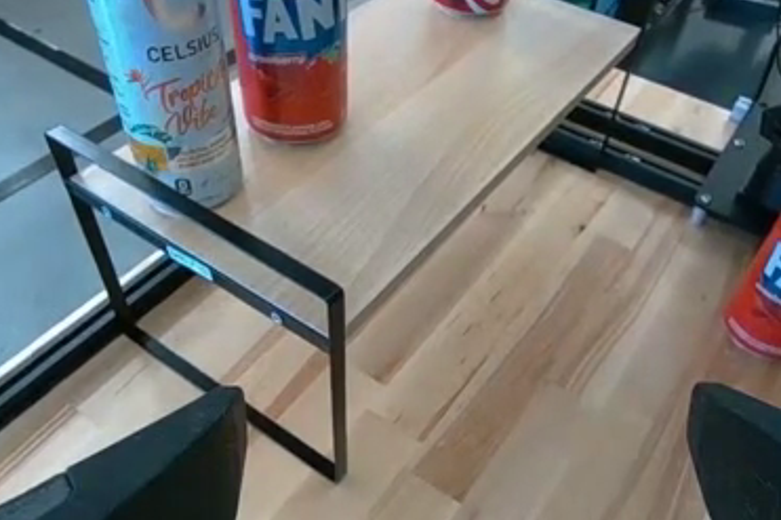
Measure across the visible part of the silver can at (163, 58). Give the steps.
Real size ≈ 5.4 cm
Edge pixels: (108, 67), (224, 49)
Apparent size = sqrt((224 - 108)^2 + (67 - 49)^2) = 117 px
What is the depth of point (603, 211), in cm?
63.2
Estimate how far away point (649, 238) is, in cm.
61.1
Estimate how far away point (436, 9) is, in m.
0.553
